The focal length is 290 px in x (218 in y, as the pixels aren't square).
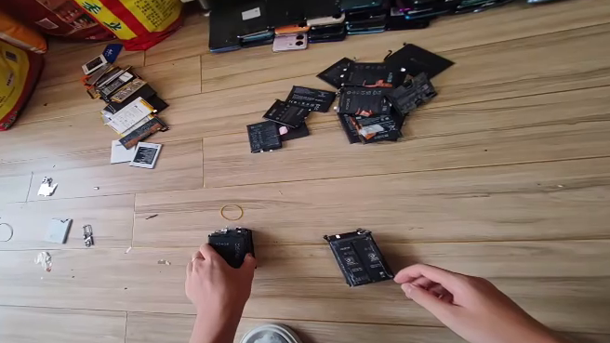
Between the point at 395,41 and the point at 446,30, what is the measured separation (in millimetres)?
90

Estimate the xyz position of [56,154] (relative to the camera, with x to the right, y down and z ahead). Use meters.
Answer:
(-0.627, -0.056, 0.606)

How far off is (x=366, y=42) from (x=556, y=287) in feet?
2.021

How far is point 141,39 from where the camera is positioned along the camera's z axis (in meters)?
0.654

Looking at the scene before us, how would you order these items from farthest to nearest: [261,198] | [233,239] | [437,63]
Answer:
1. [437,63]
2. [261,198]
3. [233,239]

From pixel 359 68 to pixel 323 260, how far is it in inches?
17.91

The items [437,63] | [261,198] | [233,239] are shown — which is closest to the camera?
[233,239]

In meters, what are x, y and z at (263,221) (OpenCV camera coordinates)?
(-0.080, 0.121, 0.537)

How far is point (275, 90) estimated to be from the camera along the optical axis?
61.0cm

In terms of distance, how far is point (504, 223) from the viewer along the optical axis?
0.540 m

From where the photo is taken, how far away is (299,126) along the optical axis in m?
0.576

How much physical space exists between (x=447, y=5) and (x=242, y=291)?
0.732m

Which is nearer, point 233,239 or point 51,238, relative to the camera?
point 233,239

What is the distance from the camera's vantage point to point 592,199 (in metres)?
0.555

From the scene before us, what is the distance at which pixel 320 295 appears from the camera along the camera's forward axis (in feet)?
1.651

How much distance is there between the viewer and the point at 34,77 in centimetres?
66.9

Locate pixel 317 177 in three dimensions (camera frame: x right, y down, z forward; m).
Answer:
(0.018, 0.013, 0.558)

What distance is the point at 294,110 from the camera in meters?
0.585

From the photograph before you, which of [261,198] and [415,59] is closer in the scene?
[261,198]

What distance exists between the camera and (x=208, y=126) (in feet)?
1.949

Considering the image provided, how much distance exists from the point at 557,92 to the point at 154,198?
0.755m

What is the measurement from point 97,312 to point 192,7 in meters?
0.970
